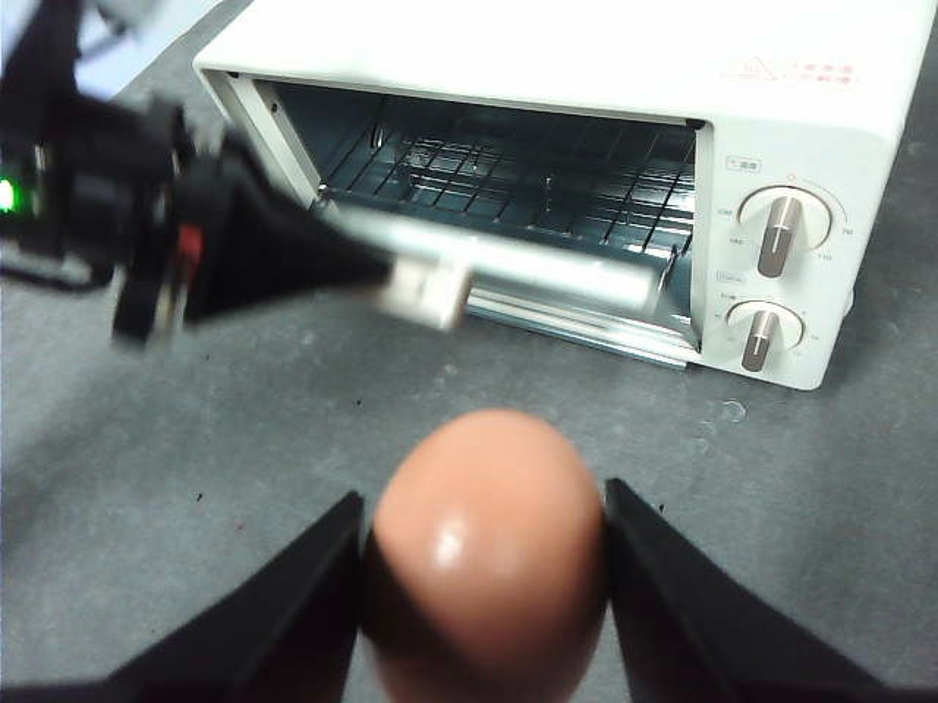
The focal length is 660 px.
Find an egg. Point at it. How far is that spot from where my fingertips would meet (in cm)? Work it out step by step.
Where the fingertips would meet: at (485, 507), depth ~ 12.3 cm
Egg: at (487, 549), depth ~ 9.7 cm
Ahead = object depth - fingertip depth = 9.7 - 12.3 = -2.6 cm
Right of the fingertips ~ 0.0 cm
Down from the fingertips ~ 0.0 cm
Straight-line distance = sqrt(ahead**2 + right**2 + down**2) = sqrt((-2.6)**2 + 0.0**2 + 0.0**2) = 2.6 cm
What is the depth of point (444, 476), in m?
0.105
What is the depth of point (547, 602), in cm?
9.7
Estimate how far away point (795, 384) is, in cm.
36.8
